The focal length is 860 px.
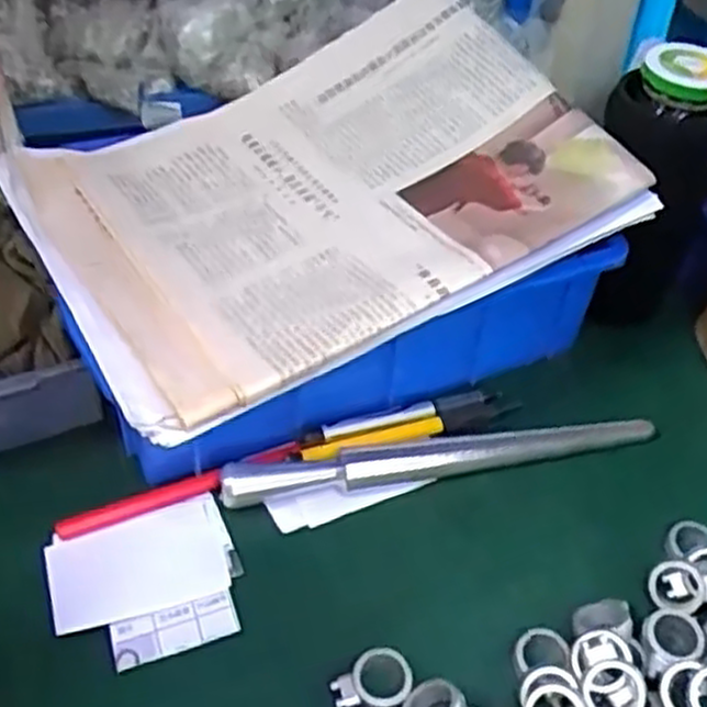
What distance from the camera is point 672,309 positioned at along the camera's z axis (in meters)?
0.566

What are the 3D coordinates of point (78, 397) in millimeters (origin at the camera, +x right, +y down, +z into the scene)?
(-148, 24, 470)

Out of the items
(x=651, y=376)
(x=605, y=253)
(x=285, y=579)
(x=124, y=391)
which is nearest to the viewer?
(x=124, y=391)

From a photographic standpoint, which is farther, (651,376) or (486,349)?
(651,376)

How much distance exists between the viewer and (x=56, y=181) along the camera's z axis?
478mm

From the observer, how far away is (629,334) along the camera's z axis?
1.872ft

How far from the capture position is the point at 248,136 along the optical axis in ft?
1.688

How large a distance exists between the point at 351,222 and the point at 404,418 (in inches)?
4.49

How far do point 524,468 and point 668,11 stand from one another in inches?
73.90

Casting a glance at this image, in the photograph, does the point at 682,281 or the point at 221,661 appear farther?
the point at 682,281

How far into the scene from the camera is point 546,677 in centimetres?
37.1

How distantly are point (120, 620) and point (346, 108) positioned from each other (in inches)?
12.60

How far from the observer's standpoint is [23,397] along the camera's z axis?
0.453 metres

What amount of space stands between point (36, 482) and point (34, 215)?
147 mm

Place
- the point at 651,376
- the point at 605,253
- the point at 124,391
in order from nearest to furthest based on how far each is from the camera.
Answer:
the point at 124,391 → the point at 605,253 → the point at 651,376

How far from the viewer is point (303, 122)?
0.525 metres

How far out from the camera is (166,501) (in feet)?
1.468

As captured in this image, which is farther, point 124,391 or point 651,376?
point 651,376

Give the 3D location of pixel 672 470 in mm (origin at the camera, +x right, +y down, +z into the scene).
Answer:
(180, 66, 478)

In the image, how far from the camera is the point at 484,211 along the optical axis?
17.95 inches

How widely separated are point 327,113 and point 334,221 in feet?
0.342

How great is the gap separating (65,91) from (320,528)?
259.0 cm

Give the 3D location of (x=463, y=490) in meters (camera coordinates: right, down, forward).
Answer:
(0.060, 0.074, 0.469)
